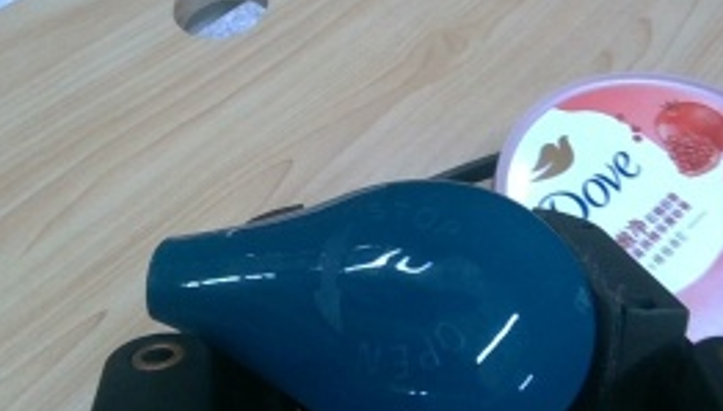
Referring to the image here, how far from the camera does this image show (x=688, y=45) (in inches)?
11.70

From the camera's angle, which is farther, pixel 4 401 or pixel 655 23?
pixel 655 23

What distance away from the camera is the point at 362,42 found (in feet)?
1.00

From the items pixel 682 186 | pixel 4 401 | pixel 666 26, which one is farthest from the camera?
pixel 666 26

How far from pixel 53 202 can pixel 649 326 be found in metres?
0.25

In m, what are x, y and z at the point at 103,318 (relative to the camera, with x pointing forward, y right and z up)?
(0.230, -0.100, -0.044)

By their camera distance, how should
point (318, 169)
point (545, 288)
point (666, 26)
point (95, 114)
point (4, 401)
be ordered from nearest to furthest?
1. point (545, 288)
2. point (4, 401)
3. point (318, 169)
4. point (95, 114)
5. point (666, 26)

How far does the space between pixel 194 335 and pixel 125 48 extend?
265mm

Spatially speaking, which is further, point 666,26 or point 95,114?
point 666,26

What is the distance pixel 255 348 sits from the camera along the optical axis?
0.08m

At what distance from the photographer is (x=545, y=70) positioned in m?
0.29

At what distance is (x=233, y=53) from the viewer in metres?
0.30

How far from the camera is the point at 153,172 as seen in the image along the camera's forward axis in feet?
0.87

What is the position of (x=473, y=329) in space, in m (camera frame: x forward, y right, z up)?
(0.070, 0.013, -0.015)

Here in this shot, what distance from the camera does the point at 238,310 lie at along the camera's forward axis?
7.7 centimetres

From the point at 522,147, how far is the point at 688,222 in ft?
0.16

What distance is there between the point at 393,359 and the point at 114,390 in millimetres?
32

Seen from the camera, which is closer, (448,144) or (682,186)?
(682,186)

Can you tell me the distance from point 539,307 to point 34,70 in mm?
306

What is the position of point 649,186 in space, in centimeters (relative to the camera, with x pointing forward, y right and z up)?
(16.9, 8.1, 0.5)

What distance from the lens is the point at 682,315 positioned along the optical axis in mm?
74

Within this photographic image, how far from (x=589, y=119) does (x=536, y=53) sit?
4.92 inches

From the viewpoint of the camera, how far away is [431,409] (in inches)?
2.71
